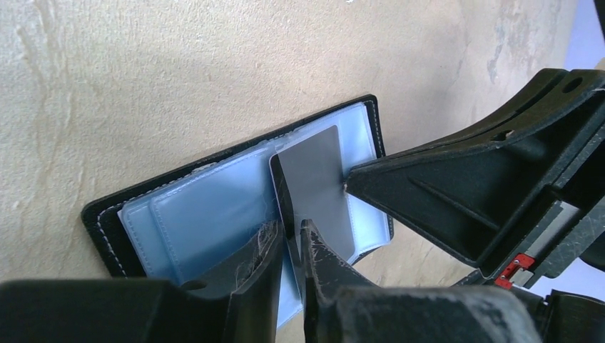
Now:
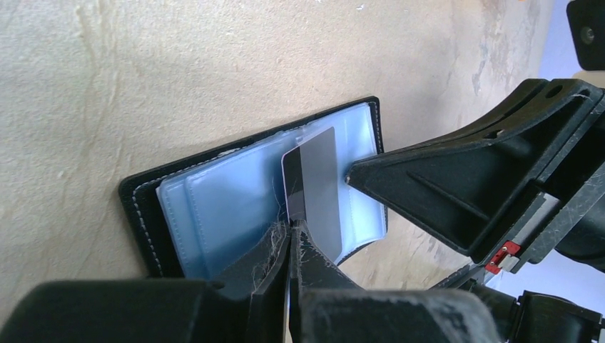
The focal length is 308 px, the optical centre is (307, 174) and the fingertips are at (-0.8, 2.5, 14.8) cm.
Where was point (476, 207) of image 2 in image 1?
[484, 215]
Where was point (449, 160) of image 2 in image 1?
[453, 164]
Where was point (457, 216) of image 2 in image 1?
[464, 225]
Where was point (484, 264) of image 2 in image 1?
[493, 277]
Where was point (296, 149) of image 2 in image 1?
[274, 157]
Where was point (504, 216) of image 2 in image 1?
[515, 225]
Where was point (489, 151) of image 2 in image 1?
[498, 154]
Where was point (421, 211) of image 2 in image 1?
[425, 219]
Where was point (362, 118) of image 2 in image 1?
[358, 119]
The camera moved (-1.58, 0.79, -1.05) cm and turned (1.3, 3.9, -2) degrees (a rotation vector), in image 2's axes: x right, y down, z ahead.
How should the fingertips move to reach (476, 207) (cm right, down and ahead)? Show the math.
Same point in image 1: (484, 215)
Lens distortion: small
Corrected for the turn = (484, 215) rotated by (-1.3, -3.9, 2) degrees = (456, 226)
Parallax in x = 456 - 476 = -20 px
Pixels from centre = 456 - 307 = 149 px
Depth = (focal length * move right - pixels from centre * move ahead) / parallax = (308 * (-1.58) - 149 * (-1.05)) / (-20) = (-486.64 - (-156.45)) / (-20) = -330.19 / (-20) = 16.5 cm
Right of the camera = (x - centre x) * depth / focal length = (476 - 307) * 16.5 / 308 = 9.1 cm
Down from the camera = (y - centre y) * depth / focal length = (207 - 174) * 16.5 / 308 = 1.8 cm
Offset = (right, down, depth) - fingertips = (9.1, 1.8, 16.5) - (-0.8, 2.5, 14.8) = (9.9, -0.7, 1.7) cm
Would closing now pinch that exact spot? no
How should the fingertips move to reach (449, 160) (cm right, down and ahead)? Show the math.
Same point in image 1: (453, 164)
Lens distortion: small
Corrected for the turn = (453, 164) rotated by (-1.3, -3.9, 2) degrees = (428, 176)
Parallax in x = 428 - 449 = -21 px
Pixels from centre = 428 - 307 = 121 px
Depth = (focal length * move right - pixels from centre * move ahead) / parallax = (308 * (-1.58) - 121 * (-1.05)) / (-21) = (-486.64 - (-127.05)) / (-21) = -359.59 / (-21) = 17.1 cm
Right of the camera = (x - centre x) * depth / focal length = (449 - 307) * 17.1 / 308 = 7.9 cm
Down from the camera = (y - centre y) * depth / focal length = (160 - 174) * 17.1 / 308 = -0.8 cm
Offset = (right, down, depth) - fingertips = (7.9, -0.8, 17.1) - (-0.8, 2.5, 14.8) = (8.7, -3.3, 2.3) cm
Would closing now pinch that exact spot? no
